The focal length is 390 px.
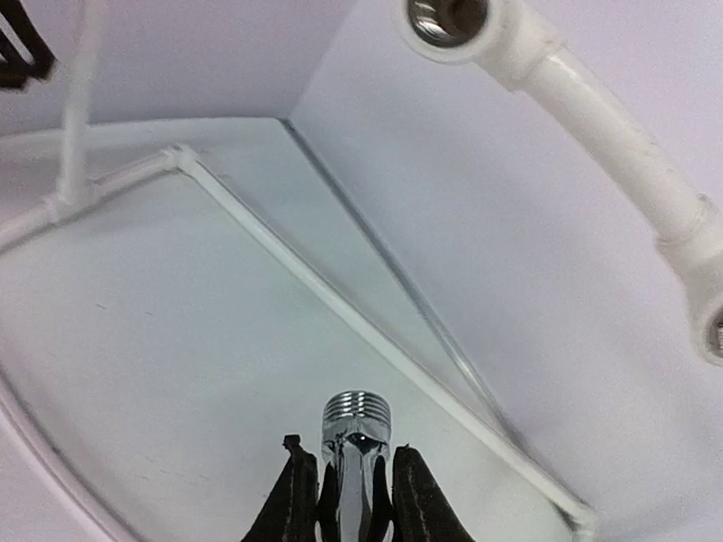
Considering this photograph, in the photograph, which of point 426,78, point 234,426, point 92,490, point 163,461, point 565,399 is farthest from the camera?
point 426,78

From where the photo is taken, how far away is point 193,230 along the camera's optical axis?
0.475 metres

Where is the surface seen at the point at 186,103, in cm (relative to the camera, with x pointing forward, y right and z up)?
(59.0, -28.8, 29.2)

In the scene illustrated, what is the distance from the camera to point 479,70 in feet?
1.612

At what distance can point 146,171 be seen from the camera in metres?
0.467

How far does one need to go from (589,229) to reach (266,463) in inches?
18.75

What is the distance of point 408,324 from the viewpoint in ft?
1.891

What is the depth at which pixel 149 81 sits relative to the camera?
1.667ft

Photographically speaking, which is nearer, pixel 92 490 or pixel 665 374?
pixel 92 490

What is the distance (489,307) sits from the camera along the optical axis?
1.890ft

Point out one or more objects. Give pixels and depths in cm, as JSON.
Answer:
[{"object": "open tee fitting", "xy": [511, 46], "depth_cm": 11.7}, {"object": "silver-grey threaded metal faucet", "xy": [357, 421], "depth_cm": 9.6}]

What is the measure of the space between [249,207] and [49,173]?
0.295 metres

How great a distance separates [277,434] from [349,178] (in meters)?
0.483

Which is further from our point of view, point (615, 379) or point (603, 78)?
point (615, 379)

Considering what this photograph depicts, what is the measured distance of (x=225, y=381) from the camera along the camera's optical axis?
383mm

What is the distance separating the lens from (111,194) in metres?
0.434

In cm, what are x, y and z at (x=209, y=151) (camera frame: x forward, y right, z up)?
(57.8, -23.1, 19.3)

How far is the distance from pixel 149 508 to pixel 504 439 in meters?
0.472
